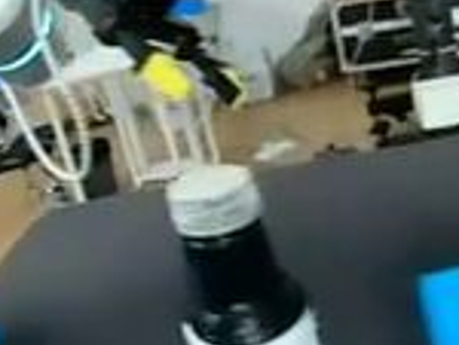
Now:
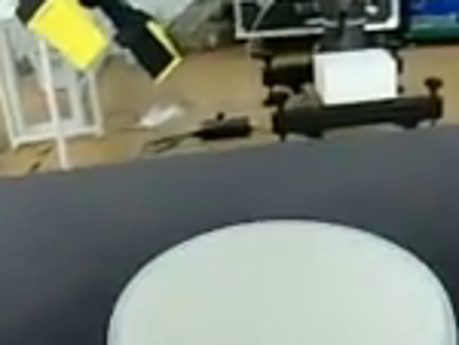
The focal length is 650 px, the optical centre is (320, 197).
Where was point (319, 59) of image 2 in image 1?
[417, 87]
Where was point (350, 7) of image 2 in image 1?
[439, 36]
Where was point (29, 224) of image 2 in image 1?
[151, 225]
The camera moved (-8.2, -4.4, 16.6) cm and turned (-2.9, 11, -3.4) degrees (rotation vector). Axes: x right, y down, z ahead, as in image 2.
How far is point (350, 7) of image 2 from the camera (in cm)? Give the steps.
Match in image 1: (439, 36)
Lens distortion: too large to triangulate
Estimated depth: about 246.8 cm
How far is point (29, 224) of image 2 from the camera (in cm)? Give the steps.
Match in image 1: (151, 225)
Lens distortion: too large to triangulate
Estimated depth: about 54.6 cm
